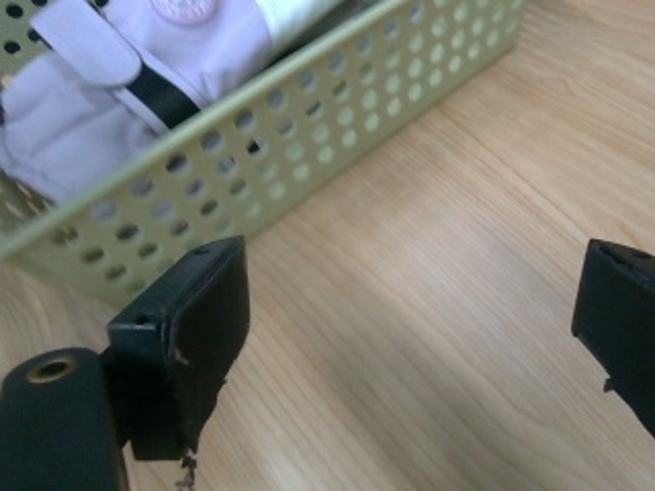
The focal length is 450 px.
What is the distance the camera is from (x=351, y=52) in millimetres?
179

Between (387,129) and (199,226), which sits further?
(387,129)

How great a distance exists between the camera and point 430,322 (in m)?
0.191

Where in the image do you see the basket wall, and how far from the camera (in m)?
[283,131], 0.190 m

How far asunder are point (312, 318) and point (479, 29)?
172 millimetres

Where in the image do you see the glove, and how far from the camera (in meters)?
(140, 62), 0.204 meters

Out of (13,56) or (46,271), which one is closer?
(46,271)

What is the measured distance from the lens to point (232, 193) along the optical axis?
196mm

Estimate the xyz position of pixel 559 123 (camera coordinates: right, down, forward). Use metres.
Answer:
(0.126, -0.066, 0.230)

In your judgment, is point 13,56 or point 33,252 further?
point 13,56

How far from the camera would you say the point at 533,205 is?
209 mm

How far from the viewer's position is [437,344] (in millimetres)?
185

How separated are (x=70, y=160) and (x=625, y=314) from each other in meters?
0.204

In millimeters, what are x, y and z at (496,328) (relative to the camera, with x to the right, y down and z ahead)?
(72, 35, 184)

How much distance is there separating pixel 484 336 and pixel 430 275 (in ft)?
0.118

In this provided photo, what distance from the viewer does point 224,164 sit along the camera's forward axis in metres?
0.183

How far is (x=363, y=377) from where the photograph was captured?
18.5cm

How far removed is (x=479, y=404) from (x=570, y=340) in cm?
4.7

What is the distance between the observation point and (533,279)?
19.1cm
